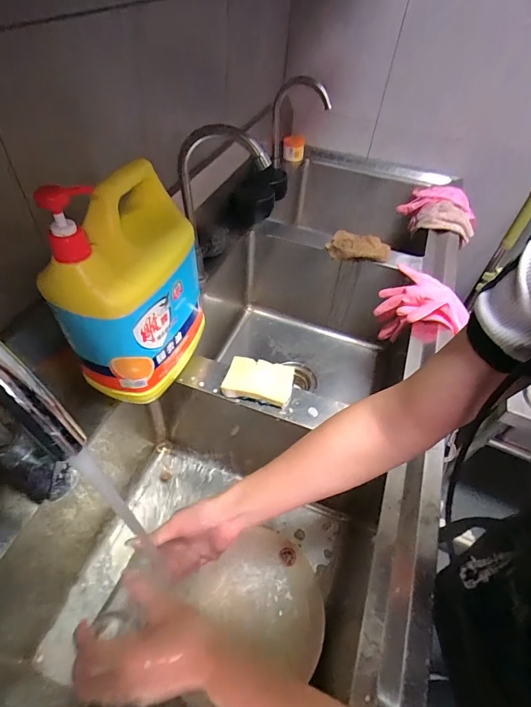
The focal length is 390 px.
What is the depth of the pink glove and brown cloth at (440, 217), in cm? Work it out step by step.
Endpoints: (397, 212), (473, 212)
Real span ≈ 21.3 cm
Span in the image = 473 − 397 = 76 px
Depth = focal length × real span / span in the image = 390 × 21.3 / 76 = 109.3 cm
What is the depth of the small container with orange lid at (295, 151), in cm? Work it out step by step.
Endpoints: (293, 134), (293, 164)
Real span ≈ 9.3 cm
Span in the image = 164 − 134 = 30 px
Depth = focal length × real span / span in the image = 390 × 9.3 / 30 = 120.9 cm
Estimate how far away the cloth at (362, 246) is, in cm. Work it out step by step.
Endpoints: (326, 244), (390, 255)
Real span ≈ 15.0 cm
Span in the image = √((390 − 326)² + (255 − 244)²) = 65 px
Depth = focal length × real span / span in the image = 390 × 15.0 / 65 = 90.0 cm
